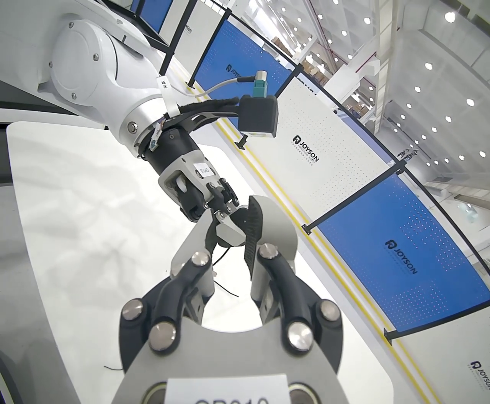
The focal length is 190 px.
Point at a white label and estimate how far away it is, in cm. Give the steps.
Position in the image: (255, 389)
Opposite edges: (166, 389), (288, 389)
Size in pixels = 288 - 166 = 122 px
Real size ≈ 3.3 cm
Depth = focal length * real size / size in pixels = 190 * 3.3 / 122 = 5.1 cm
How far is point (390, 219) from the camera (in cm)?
169.8
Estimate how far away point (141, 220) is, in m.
0.342
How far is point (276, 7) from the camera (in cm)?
420.7
